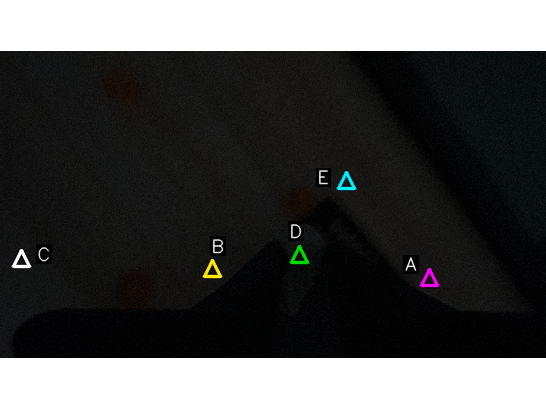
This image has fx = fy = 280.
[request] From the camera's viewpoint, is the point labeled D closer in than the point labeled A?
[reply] yes
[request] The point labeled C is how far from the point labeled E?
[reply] 228 mm
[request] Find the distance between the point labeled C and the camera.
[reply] 168 mm
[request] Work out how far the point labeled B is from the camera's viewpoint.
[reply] 195 mm
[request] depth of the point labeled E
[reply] 230 mm
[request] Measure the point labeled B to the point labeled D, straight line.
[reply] 107 mm
